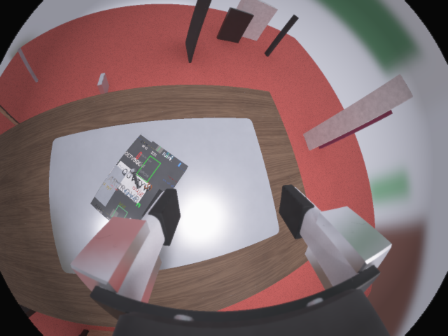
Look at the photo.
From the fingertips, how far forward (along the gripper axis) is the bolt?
Still 15.9 cm.
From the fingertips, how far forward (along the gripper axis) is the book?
Still 17.5 cm.
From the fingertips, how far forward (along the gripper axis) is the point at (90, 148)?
Still 17.8 cm.
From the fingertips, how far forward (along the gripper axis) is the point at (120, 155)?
Still 19.6 cm.
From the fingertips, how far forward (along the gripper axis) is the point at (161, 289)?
Still 6.3 cm.
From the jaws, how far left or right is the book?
Maybe 15.3 cm to the left.
